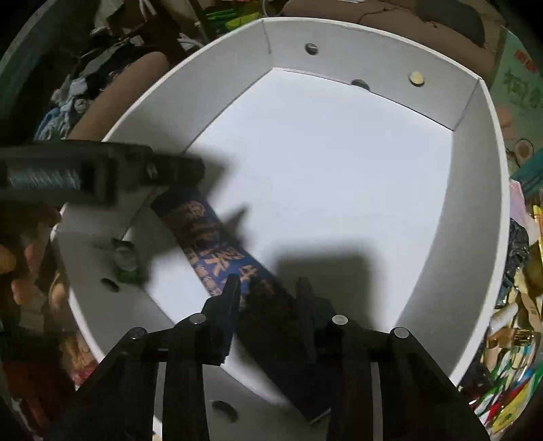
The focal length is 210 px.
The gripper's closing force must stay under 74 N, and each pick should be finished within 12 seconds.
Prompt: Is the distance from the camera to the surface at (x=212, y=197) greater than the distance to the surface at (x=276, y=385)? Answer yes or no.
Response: Yes.

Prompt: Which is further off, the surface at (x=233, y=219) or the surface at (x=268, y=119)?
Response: Probably the surface at (x=268, y=119).

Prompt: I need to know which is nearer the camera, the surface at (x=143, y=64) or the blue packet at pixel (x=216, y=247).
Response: The blue packet at pixel (x=216, y=247) is in front.

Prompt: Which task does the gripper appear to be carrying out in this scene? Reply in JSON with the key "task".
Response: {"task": "picking up or placing an item in a container"}

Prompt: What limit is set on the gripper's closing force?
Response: The closing force must stay under 74 N.

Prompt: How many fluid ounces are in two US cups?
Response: 16 fluid ounces

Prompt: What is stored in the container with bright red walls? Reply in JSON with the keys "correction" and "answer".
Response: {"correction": "the container's walls are white, not red", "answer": "a dark flat item with an orange-brown pattern"}

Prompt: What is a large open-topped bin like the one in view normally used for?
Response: Holding or storing items

